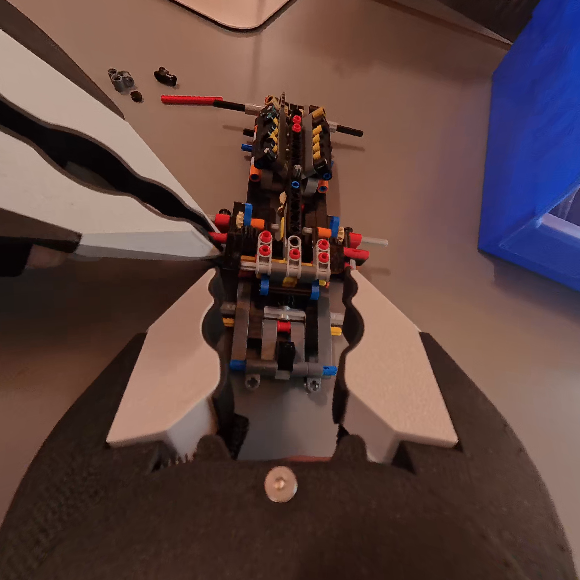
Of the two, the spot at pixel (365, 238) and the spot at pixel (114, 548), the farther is the spot at pixel (365, 238).
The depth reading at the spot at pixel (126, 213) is 105 millimetres.
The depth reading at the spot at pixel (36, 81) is 94 millimetres.
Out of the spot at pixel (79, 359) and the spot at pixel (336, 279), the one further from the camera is the spot at pixel (336, 279).
